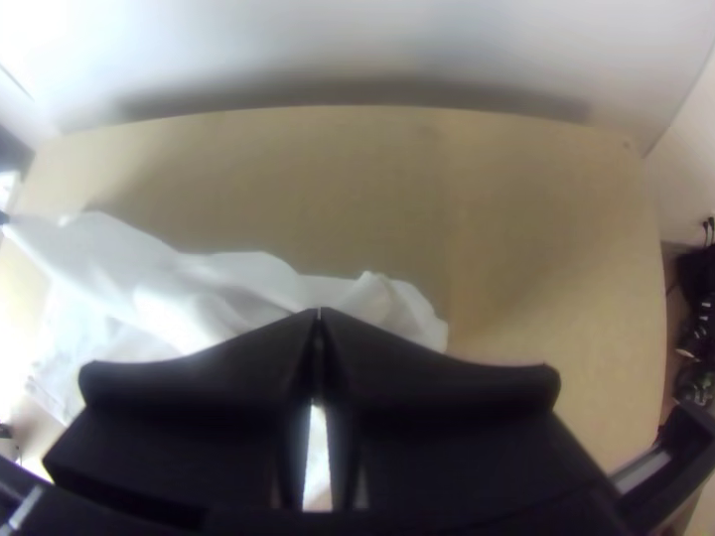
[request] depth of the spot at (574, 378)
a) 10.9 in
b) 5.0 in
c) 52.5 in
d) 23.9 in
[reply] a)
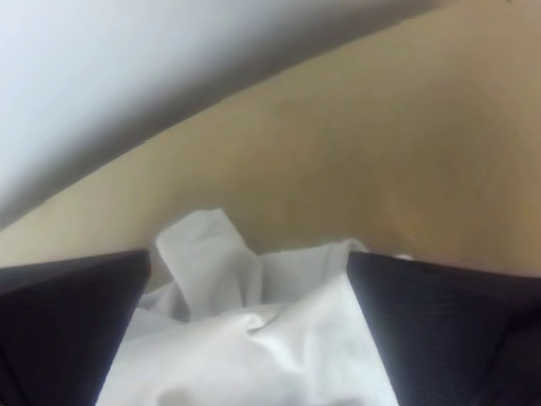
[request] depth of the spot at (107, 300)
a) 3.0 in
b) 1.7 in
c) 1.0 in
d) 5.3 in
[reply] a)
